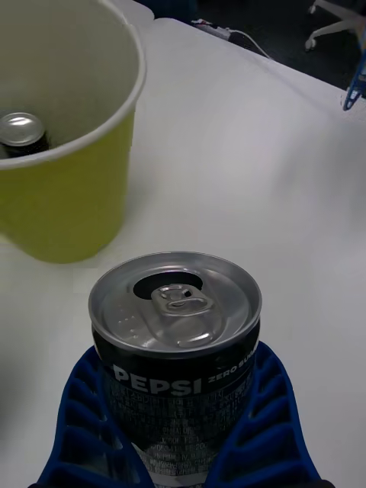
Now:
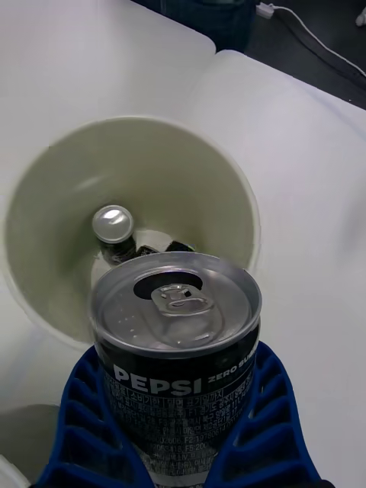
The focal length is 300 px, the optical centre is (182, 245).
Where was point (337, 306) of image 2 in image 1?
[279, 240]
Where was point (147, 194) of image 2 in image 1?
[60, 101]
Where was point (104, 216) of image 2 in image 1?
[12, 121]
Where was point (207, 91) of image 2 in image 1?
[144, 50]
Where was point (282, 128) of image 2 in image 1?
[220, 83]
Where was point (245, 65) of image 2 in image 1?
[184, 31]
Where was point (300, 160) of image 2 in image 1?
[238, 109]
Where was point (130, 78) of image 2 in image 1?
hidden
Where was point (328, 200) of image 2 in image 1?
[266, 144]
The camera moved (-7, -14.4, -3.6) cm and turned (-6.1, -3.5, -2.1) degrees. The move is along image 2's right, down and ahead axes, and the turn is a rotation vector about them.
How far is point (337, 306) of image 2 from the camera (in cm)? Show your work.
Match in image 1: (279, 240)
Lens distortion: small
Corrected for the turn = (279, 240) rotated by (6.1, 3.5, 2.1) degrees = (301, 211)
Parallax in y = 211 - 306 = -95 px
Pixels from centre = 211 - 245 = -34 px
Depth = (focal length * move down - pixels from centre * move ahead) / parallax = (300 * (-14.4) - (-34) * (-3.6)) / (-95) = (-4320 - 122.4) / (-95) = -4442.4 / (-95) = 46.8 cm
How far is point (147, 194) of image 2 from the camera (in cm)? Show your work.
Match in image 1: (60, 101)
Lens distortion: small
Corrected for the turn = (60, 101) rotated by (6.1, 3.5, 2.1) degrees = (80, 59)
Parallax in y = 59 - 194 = -135 px
Pixels from centre = 59 - 245 = -186 px
Depth = (focal length * move down - pixels from centre * move ahead) / parallax = (300 * (-14.4) - (-186) * (-3.6)) / (-135) = (-4320 - 669.6) / (-135) = -4989.6 / (-135) = 37.0 cm
